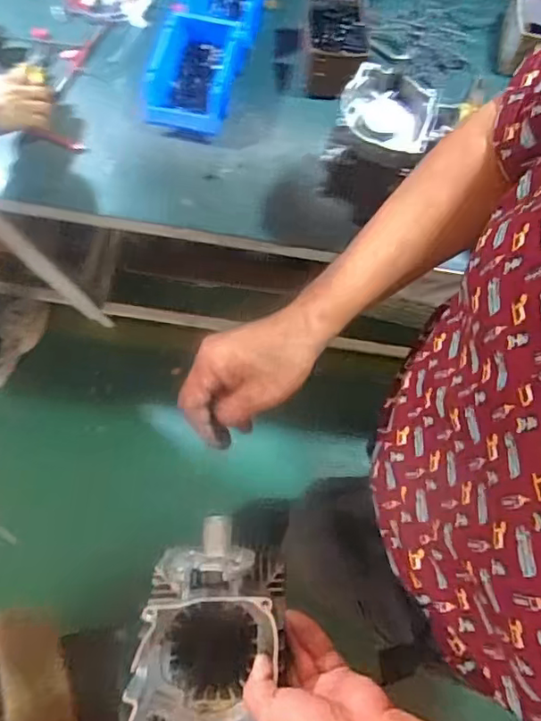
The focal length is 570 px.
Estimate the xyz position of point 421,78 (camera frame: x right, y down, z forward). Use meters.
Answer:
(0.257, -0.479, 0.900)

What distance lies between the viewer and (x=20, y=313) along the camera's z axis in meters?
1.51

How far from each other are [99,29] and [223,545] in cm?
88.0

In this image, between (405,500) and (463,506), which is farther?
(405,500)

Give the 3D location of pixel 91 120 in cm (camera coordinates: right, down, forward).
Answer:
(-29.2, -39.5, 92.0)

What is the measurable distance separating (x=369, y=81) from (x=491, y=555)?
0.60 meters

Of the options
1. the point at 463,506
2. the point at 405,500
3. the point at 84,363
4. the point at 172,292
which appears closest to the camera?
the point at 463,506

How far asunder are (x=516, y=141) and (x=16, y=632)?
903mm

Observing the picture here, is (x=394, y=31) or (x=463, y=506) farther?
(x=394, y=31)

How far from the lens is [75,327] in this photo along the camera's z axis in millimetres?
1533

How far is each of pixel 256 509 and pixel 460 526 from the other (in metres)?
1.04

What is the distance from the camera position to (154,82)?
86.0cm

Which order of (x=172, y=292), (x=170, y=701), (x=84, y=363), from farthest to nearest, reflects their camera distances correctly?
(x=84, y=363) → (x=172, y=292) → (x=170, y=701)

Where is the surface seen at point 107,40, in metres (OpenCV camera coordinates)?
(-0.280, -0.550, 0.944)

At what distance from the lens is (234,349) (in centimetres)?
46.2

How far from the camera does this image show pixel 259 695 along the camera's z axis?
1.510 feet

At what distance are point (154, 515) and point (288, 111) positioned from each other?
1154mm

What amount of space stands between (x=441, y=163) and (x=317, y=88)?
544mm

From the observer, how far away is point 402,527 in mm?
423

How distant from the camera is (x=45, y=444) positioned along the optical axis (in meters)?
1.62

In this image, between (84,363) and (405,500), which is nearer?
(405,500)

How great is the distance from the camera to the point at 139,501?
164.8cm

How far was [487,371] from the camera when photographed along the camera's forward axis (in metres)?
0.30
